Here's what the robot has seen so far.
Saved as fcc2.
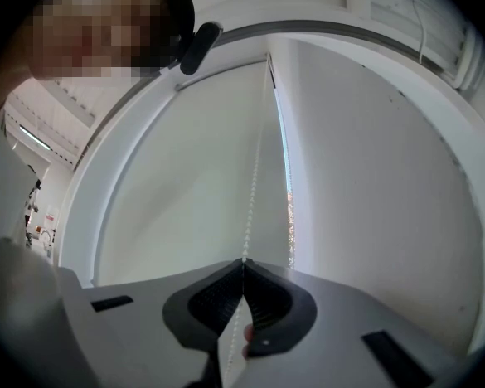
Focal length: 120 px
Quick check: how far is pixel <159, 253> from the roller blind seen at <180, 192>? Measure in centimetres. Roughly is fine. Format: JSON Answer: {"result_cm": 15}
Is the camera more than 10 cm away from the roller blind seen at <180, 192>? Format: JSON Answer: {"result": true}
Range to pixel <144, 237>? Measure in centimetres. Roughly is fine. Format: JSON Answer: {"result_cm": 27}
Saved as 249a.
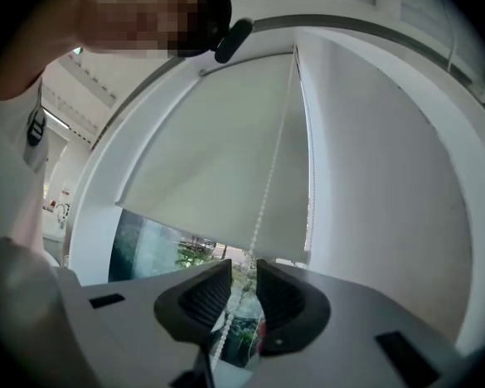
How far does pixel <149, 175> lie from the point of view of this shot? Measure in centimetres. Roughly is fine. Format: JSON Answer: {"result_cm": 41}
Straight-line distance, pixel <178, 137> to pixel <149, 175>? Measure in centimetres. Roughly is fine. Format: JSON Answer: {"result_cm": 18}
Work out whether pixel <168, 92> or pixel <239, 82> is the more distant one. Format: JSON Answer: {"result": "pixel <168, 92>"}
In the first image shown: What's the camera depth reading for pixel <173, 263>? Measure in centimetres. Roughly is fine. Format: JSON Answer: {"result_cm": 22}
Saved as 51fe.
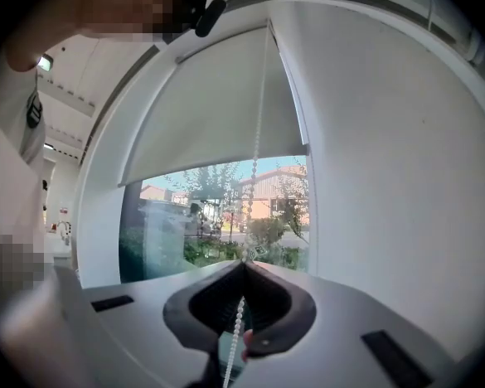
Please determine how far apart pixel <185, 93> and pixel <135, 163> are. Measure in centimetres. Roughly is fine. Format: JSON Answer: {"result_cm": 36}
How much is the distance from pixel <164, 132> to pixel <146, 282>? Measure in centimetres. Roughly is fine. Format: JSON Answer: {"result_cm": 50}
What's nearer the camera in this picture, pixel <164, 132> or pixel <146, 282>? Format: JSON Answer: {"result": "pixel <146, 282>"}
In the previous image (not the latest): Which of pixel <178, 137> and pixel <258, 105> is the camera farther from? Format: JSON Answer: {"result": "pixel <178, 137>"}
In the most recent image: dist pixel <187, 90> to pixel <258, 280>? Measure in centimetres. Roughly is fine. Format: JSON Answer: {"result_cm": 64}
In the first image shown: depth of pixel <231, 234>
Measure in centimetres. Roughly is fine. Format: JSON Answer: {"result_cm": 21}
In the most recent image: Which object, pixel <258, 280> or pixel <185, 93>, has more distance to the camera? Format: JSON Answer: {"result": "pixel <185, 93>"}
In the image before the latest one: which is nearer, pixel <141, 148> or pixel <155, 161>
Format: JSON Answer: {"result": "pixel <155, 161>"}
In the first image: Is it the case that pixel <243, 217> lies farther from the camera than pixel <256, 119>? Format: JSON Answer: {"result": false}
